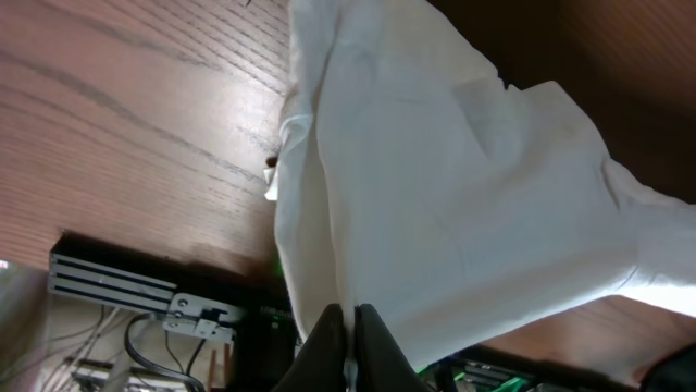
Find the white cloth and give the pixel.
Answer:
(457, 186)

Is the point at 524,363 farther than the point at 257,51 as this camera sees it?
Yes

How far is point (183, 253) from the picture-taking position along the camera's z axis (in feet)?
1.088

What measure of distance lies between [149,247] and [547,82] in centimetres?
35.7

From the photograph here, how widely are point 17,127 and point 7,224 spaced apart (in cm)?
10.7

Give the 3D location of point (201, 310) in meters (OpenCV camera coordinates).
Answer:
(-0.145, 0.111, 0.341)

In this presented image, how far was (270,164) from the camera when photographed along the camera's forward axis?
27.8 cm

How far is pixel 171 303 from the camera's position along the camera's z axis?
0.334 meters

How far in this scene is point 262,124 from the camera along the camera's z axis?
0.841 feet

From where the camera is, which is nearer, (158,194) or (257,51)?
(257,51)

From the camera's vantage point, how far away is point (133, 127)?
25.2cm

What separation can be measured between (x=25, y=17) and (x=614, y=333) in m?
0.680

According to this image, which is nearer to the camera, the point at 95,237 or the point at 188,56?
the point at 188,56

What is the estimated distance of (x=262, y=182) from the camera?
28.8 cm

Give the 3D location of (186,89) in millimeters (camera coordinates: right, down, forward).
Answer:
(-111, -72, 237)

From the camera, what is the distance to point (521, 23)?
8.87 inches

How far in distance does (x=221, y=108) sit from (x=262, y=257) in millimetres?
154

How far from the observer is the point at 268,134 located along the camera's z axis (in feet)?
0.858
